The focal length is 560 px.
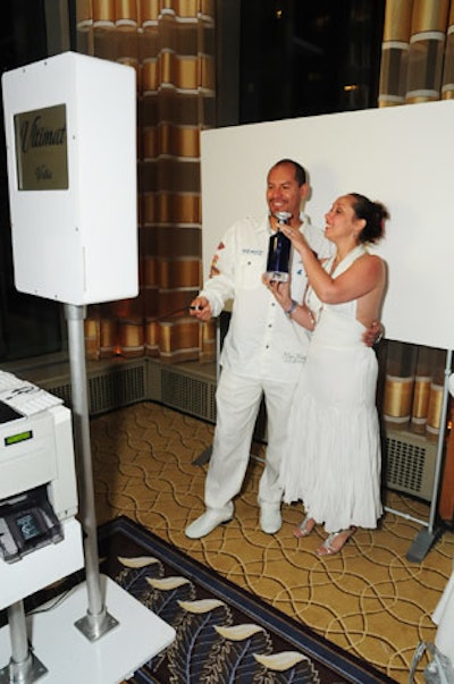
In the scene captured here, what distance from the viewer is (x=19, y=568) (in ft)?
3.99

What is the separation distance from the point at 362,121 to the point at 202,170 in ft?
2.62

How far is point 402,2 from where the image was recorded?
2.16m

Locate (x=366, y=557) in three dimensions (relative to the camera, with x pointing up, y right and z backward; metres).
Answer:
(-0.80, 0.52, -2.10)

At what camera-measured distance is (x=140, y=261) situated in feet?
11.2

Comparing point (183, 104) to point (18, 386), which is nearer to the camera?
point (18, 386)

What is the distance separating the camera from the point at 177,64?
3053mm

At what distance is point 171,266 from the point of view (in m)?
3.32

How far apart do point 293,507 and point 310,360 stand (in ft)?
2.63

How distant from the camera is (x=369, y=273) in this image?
1843 mm

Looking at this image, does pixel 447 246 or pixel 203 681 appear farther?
pixel 447 246

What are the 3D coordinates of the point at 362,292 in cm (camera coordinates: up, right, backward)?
(16, 45, -186)

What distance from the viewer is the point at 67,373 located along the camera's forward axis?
3.15 m

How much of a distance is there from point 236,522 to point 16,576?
3.99ft

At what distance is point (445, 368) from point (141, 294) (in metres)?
1.89

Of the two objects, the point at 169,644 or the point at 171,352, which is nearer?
the point at 169,644

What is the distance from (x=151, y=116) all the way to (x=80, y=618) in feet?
8.47

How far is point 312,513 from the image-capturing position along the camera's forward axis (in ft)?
6.66

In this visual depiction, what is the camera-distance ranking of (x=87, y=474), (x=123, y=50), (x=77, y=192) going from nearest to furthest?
(x=77, y=192)
(x=87, y=474)
(x=123, y=50)

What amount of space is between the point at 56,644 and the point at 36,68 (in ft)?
5.02

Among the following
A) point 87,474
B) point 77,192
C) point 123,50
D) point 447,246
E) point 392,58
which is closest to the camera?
point 77,192

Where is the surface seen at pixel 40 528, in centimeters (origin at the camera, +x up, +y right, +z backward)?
(-42, -42, -126)

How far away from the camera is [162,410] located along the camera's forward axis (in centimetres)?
340
